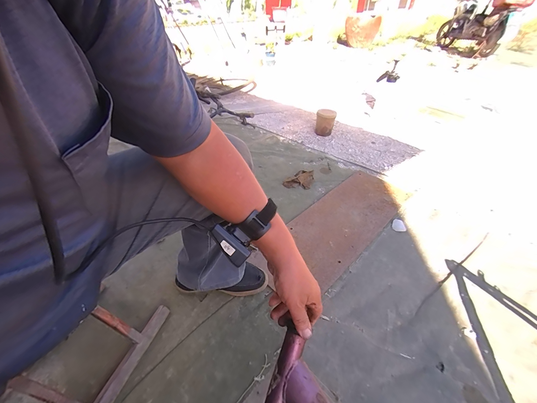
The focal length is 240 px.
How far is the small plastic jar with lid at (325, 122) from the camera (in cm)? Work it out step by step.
Endpoints: (325, 108), (325, 136)
Physical size: about 18.8 cm
Apparent size = 136 - 108 = 28 px
Depth = focal length * physical size / apparent size = 240 * 18.8 / 28 = 161.1 cm
